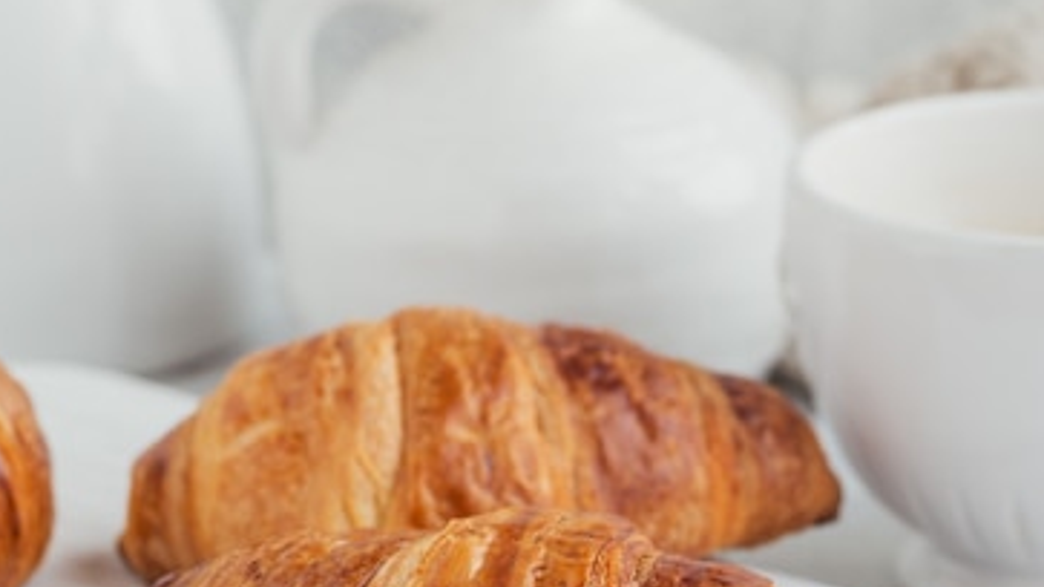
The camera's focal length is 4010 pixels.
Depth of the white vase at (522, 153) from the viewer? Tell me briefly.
That's 89.8 cm.

